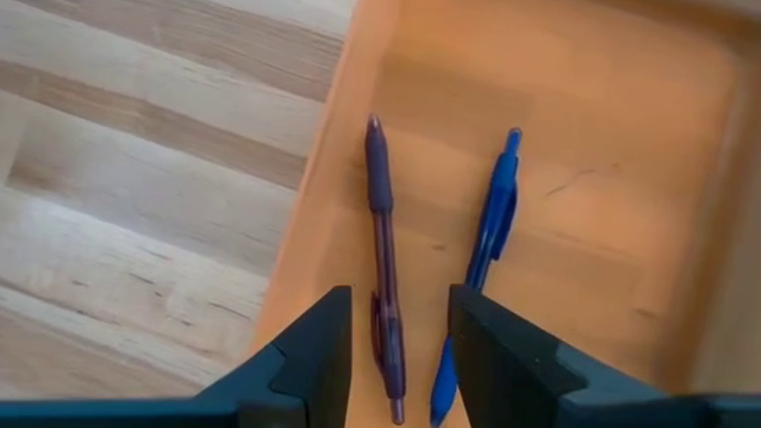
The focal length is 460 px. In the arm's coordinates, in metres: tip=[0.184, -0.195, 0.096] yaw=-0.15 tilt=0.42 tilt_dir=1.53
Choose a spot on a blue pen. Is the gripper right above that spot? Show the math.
Blue pen: at (483, 276)
Where the gripper would land: (396, 279)
Gap right in the picture ~ 0.041 m
Gap up in the picture ~ 0.002 m
Picture right, in the arm's axes = (cos(yaw), sin(yaw)) = (cos(-0.15), sin(-0.15)) = (0.989, -0.149)
Picture up, in the arm's axes = (-sin(yaw), cos(yaw)) = (0.149, 0.989)
Move = gap right * picture right + gap up * picture up = 0.041 * (0.989, -0.149) + 0.002 * (0.149, 0.989) = (0.041, -0.004) m
Target = tip + move = (0.184, -0.195) + (0.041, -0.004) = (0.225, -0.199) m
Length of the move = sqrt(0.041**2 + (-0.004)**2) = 0.041 m
Lined up (within 0.02 m)? 0.041 >= 0.02, so no
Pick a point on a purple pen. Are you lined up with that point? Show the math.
Purple pen: at (382, 253)
Where the gripper would land: (396, 279)
Gap right in the picture ~ -0.007 m
Gap up in the picture ~ 0.012 m
Picture right, in the arm's axes = (cos(yaw), sin(yaw)) = (cos(-0.15), sin(-0.15)) = (0.989, -0.149)
Picture up, in the arm's axes = (-sin(yaw), cos(yaw)) = (0.149, 0.989)
Move = gap right * picture right + gap up * picture up = -0.007 * (0.989, -0.149) + 0.012 * (0.149, 0.989) = (-0.005, 0.013) m
Target = tip + move = (0.184, -0.195) + (-0.005, 0.013) = (0.179, -0.182) m
Length of the move = sqrt((-0.005)**2 + 0.013**2) = 0.014 m
Lined up (within 0.02 m)? 0.014 < 0.02, so yes
